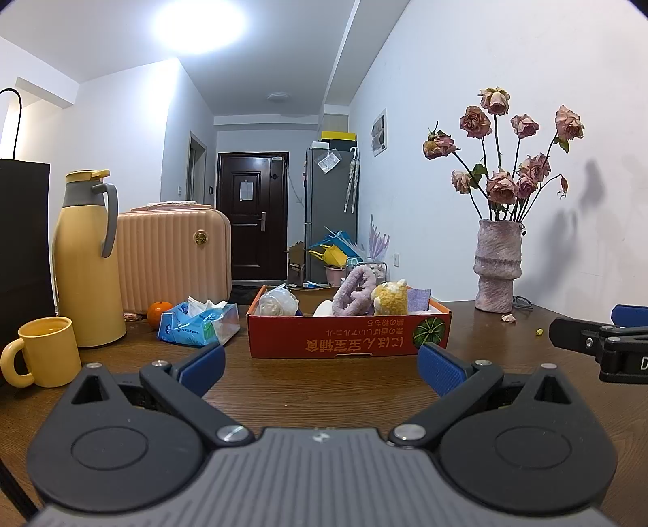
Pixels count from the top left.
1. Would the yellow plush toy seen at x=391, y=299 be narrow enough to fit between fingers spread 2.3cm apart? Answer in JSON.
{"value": false}
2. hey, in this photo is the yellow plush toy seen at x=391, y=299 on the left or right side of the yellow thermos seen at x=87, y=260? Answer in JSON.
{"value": "right"}
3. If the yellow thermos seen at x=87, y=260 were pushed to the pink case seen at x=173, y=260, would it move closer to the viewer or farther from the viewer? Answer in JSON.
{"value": "farther"}
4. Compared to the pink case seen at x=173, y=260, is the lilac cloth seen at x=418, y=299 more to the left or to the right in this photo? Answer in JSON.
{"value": "right"}
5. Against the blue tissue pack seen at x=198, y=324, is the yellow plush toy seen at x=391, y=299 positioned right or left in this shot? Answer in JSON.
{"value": "right"}
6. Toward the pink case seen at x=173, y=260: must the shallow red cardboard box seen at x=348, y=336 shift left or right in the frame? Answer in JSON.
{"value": "left"}
